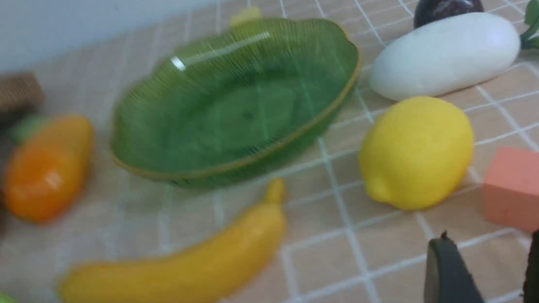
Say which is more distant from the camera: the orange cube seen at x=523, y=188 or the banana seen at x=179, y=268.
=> the banana
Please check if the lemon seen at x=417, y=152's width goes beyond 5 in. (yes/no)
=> no
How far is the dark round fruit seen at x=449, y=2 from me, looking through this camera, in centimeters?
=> 38.9 cm
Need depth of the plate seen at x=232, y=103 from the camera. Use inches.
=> 18.5 in
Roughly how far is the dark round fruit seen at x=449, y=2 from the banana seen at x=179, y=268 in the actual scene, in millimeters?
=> 311 mm
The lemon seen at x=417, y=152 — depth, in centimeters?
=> 25.8 cm
